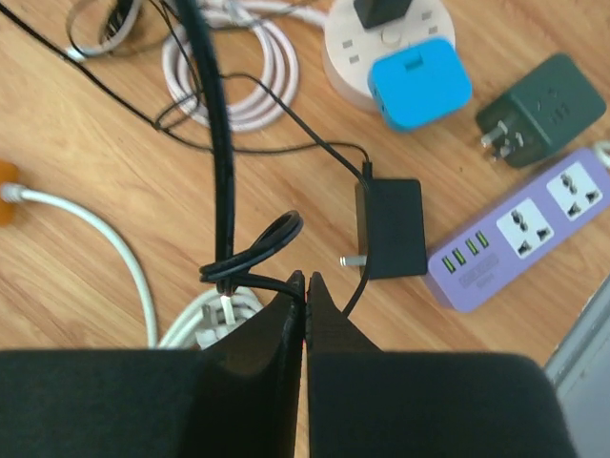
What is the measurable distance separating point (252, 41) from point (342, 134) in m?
0.104

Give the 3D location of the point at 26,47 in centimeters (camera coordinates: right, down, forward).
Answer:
(-21.6, -14.1, 32.4)

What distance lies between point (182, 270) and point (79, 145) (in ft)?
0.408

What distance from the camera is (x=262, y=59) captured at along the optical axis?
0.328m

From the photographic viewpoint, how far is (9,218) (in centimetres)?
30.8

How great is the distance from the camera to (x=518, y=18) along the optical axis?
340 mm

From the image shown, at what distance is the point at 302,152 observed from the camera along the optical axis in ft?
1.063

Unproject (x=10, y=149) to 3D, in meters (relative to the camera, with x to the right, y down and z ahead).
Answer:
(-0.223, -0.060, 0.317)

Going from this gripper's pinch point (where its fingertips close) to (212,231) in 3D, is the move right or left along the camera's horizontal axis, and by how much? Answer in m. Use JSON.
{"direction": "left", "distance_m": 0.072}

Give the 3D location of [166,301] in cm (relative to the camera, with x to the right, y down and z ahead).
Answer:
(-10.3, 5.4, 31.1)

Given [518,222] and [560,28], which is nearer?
[518,222]

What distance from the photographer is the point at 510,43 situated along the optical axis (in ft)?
1.107

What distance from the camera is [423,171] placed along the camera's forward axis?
32.6 centimetres

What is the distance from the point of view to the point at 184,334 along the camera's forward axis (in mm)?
285

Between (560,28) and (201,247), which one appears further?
(560,28)

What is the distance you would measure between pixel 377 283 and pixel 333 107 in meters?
0.145

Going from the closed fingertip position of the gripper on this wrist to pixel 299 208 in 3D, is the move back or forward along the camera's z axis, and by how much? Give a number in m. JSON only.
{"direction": "forward", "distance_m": 0.171}

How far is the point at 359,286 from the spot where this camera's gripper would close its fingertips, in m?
0.163

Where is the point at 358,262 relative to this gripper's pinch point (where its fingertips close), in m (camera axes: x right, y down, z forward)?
(0.038, 0.006, 0.147)

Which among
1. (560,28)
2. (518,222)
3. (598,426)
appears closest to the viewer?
(518,222)

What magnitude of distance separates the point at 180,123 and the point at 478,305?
275 mm

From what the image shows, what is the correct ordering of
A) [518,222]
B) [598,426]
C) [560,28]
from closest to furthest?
[518,222], [598,426], [560,28]

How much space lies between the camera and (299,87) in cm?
32.8

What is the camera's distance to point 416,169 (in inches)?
12.83

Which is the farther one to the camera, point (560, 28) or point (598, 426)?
point (560, 28)

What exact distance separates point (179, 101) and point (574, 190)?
12.05 inches

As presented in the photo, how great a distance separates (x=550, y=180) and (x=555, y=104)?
56 millimetres
